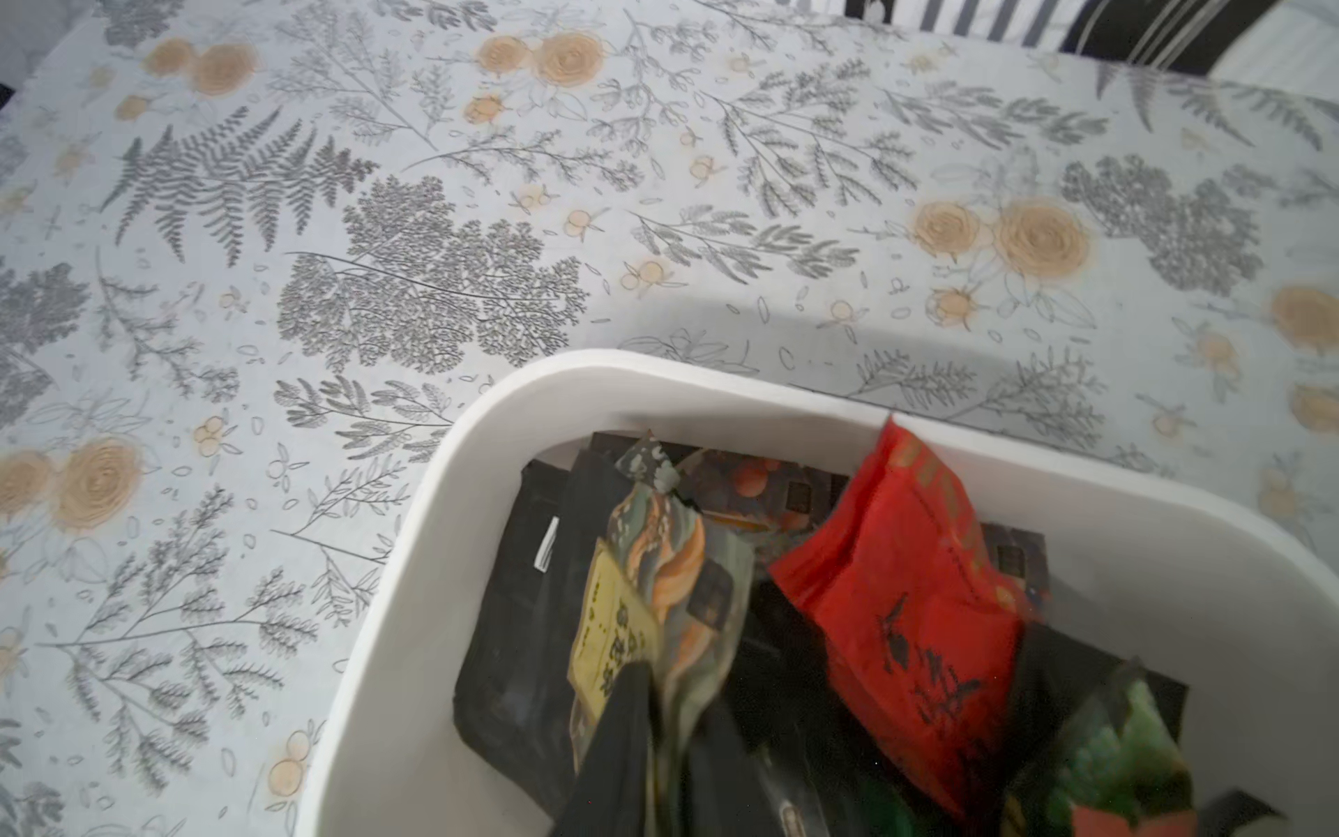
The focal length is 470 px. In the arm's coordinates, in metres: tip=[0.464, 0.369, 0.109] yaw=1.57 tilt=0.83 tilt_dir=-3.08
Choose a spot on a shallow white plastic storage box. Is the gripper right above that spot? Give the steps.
Shallow white plastic storage box: at (506, 406)
Spot straight below the gripper: (665, 686)
Error right in the image ≈ -0.049 m
Error up in the image ≈ 0.066 m
Image right, in the arm's axes = (cos(yaw), sin(yaw)) = (cos(1.57), sin(1.57)) = (0.001, 1.000)
Image up, in the arm's axes = (-sin(yaw), cos(yaw)) = (-1.000, 0.001)
Move = error right * image right + error up * image up = -0.049 * (0.001, 1.000) + 0.066 * (-1.000, 0.001) = (-0.066, -0.049) m
New position = tip + move = (0.464, 0.369) + (-0.066, -0.049) = (0.398, 0.320) m
Length of the move = sqrt((-0.066)^2 + (-0.049)^2) = 0.082 m
Lined up (within 0.02 m)? 0.082 >= 0.02, so no
